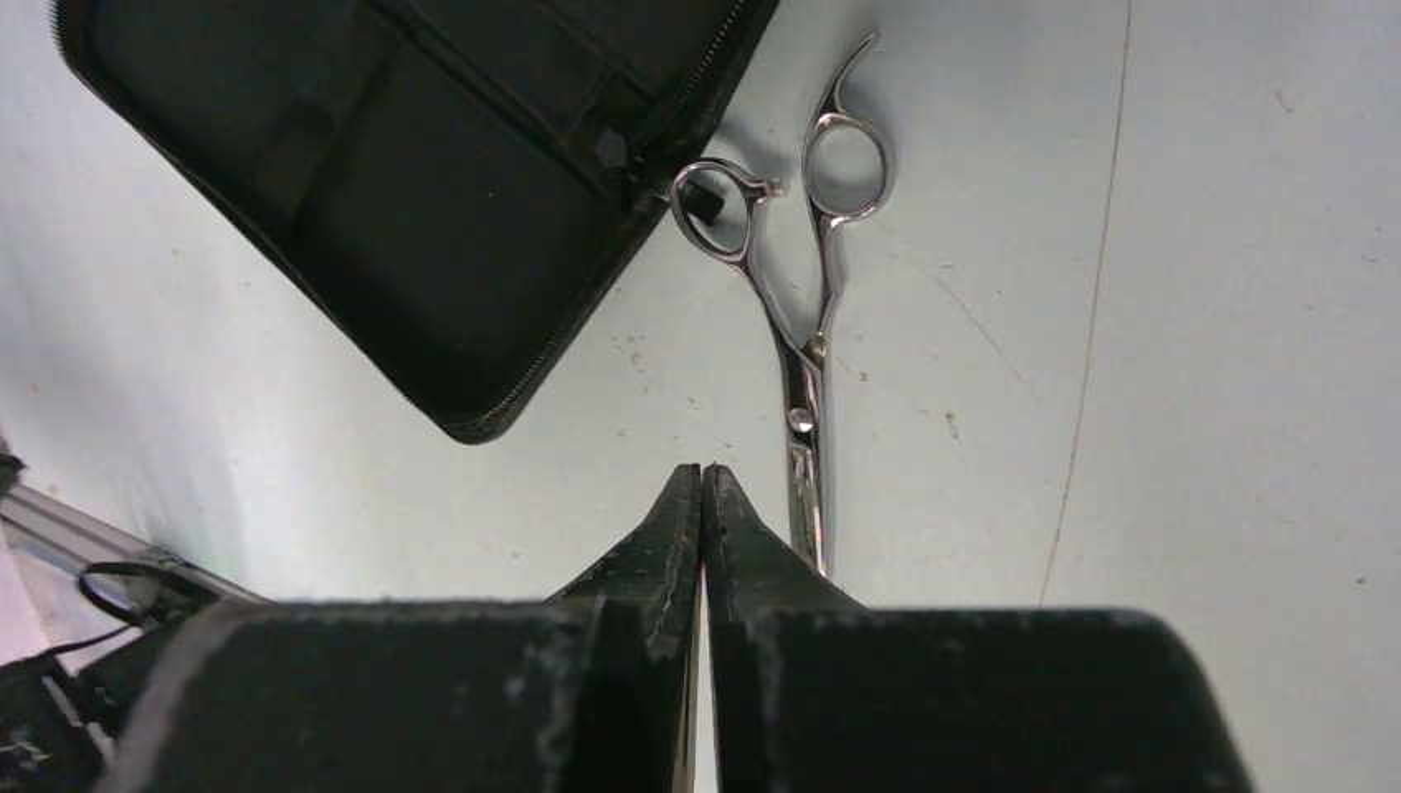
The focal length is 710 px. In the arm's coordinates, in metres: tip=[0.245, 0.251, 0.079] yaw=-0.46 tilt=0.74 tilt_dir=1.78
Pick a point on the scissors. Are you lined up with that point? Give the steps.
Scissors: at (800, 351)
Spot straight below the gripper: (813, 397)
Error right in the picture ≈ -0.005 m
Error up in the picture ≈ 0.013 m
Picture right, in the arm's axes = (cos(yaw), sin(yaw)) = (cos(-0.46), sin(-0.46)) = (0.896, -0.444)
Picture up, in the arm's axes = (-sin(yaw), cos(yaw)) = (0.444, 0.896)
Move = error right · picture right + error up · picture up = -0.005 · (0.896, -0.444) + 0.013 · (0.444, 0.896) = (0.001, 0.014) m
Goal = tip + move = (0.245, 0.251) + (0.001, 0.014) = (0.246, 0.265) m
Length of the move = √(0.001² + 0.014²) = 0.014 m
Lined up (within 0.02 m)? 0.014 < 0.02, so yes
